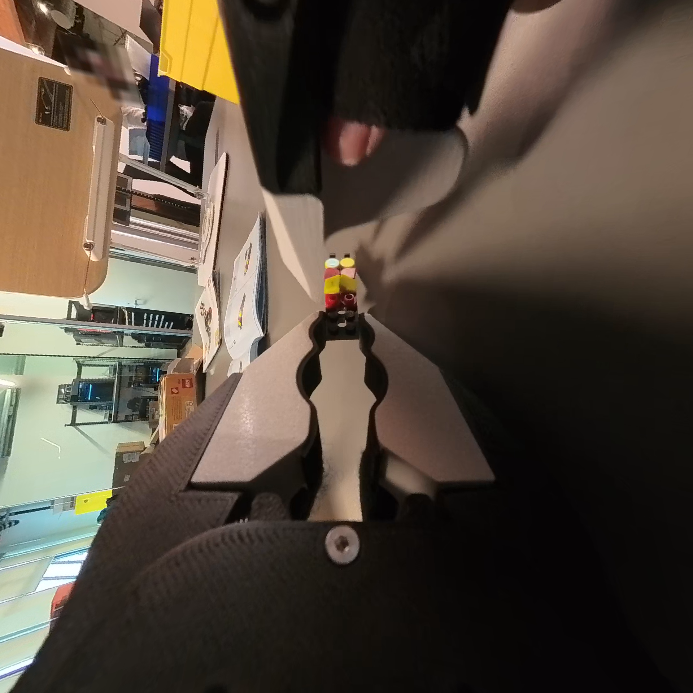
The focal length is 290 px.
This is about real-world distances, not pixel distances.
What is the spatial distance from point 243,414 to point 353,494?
9.8 centimetres

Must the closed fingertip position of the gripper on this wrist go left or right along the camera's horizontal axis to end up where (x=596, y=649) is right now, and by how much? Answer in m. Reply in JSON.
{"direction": "right", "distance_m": 0.034}

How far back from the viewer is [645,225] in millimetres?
71

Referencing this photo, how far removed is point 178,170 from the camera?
109.91 inches

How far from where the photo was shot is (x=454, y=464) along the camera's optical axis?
0.222 feet

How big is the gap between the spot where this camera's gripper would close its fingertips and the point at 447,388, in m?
0.07

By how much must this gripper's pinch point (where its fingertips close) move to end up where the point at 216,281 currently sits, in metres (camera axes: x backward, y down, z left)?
(-0.315, -0.090, 0.209)

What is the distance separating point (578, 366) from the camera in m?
0.08

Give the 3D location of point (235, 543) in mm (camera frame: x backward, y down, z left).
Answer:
(-50, 34, 19)

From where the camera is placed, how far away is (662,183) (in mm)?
69

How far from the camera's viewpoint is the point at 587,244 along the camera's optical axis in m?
0.08

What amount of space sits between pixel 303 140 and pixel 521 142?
78mm

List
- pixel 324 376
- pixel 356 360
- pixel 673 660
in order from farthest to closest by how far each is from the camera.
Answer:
pixel 324 376 > pixel 356 360 > pixel 673 660

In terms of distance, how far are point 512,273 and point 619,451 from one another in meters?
0.06

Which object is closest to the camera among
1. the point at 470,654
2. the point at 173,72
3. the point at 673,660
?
the point at 470,654

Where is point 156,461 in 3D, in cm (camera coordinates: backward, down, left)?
(-6.8, 2.7, 4.4)

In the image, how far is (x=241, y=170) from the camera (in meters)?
0.41

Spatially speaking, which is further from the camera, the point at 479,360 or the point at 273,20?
the point at 479,360

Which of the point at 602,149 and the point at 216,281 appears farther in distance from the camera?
the point at 216,281

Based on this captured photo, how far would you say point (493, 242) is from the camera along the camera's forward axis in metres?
0.10

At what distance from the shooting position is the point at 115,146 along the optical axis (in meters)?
0.45

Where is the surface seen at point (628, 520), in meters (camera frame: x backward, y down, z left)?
(-0.069, 0.041, -0.067)

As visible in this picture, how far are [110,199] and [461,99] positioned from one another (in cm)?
57.7

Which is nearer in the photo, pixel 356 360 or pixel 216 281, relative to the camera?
pixel 356 360

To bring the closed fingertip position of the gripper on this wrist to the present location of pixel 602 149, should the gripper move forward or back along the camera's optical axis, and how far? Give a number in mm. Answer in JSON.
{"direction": "back", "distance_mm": 74}

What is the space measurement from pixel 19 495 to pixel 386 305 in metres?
7.46

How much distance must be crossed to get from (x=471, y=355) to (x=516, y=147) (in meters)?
0.07
